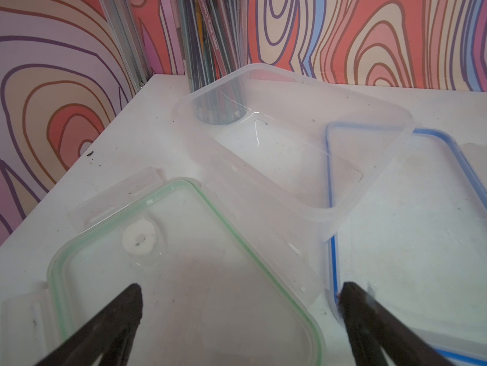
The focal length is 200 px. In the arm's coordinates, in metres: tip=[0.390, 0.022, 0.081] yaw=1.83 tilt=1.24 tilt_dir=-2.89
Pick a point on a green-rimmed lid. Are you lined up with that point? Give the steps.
Green-rimmed lid: pixel (185, 269)
Where the gripper would land if lowered straight down: (241, 328)
Offset right in the image ~ -0.047 m
Offset up in the image ~ 0.039 m
Image right, in the arm's axes = (cos(yaw), sin(yaw)) = (cos(1.83), sin(1.83)) = (-0.256, 0.967)
Image up, in the arm's axes = (-sin(yaw), cos(yaw)) = (-0.967, -0.256)
Move = offset right * image right + offset up * image up = -0.047 * (-0.256, 0.967) + 0.039 * (-0.967, -0.256) = (-0.026, -0.055) m
Target = tip + move = (0.390, 0.022) + (-0.026, -0.055) = (0.364, -0.033) m
Length of the move = sqrt((-0.026)**2 + (-0.055)**2) = 0.061 m
Lined up (within 0.02 m)? 0.061 >= 0.02, so no
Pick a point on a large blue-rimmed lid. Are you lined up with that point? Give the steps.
Large blue-rimmed lid: pixel (422, 240)
Where the gripper would land if lowered straight down: (241, 328)
Offset right in the image ~ 0.163 m
Offset up in the image ~ 0.059 m
Image right, in the arm's axes = (cos(yaw), sin(yaw)) = (cos(1.83), sin(1.83)) = (-0.256, 0.967)
Image up, in the arm's axes = (-sin(yaw), cos(yaw)) = (-0.967, -0.256)
Move = offset right * image right + offset up * image up = 0.163 * (-0.256, 0.967) + 0.059 * (-0.967, -0.256) = (-0.099, 0.143) m
Target = tip + move = (0.390, 0.022) + (-0.099, 0.143) = (0.291, 0.165) m
Length of the move = sqrt((-0.099)**2 + 0.143**2) = 0.174 m
Lined up (within 0.02 m)? 0.174 >= 0.02, so no
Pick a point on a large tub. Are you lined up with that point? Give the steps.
Large tub: pixel (292, 149)
Where the gripper would land if lowered straight down: (241, 328)
Offset right in the image ~ 0.066 m
Offset up in the image ~ 0.178 m
Image right, in the arm's axes = (cos(yaw), sin(yaw)) = (cos(1.83), sin(1.83)) = (-0.256, 0.967)
Image up, in the arm's axes = (-sin(yaw), cos(yaw)) = (-0.967, -0.256)
Move = offset right * image right + offset up * image up = 0.066 * (-0.256, 0.967) + 0.178 * (-0.967, -0.256) = (-0.189, 0.018) m
Target = tip + move = (0.390, 0.022) + (-0.189, 0.018) = (0.201, 0.040) m
Length of the move = sqrt((-0.189)**2 + 0.018**2) = 0.190 m
Lined up (within 0.02 m)? 0.190 >= 0.02, so no
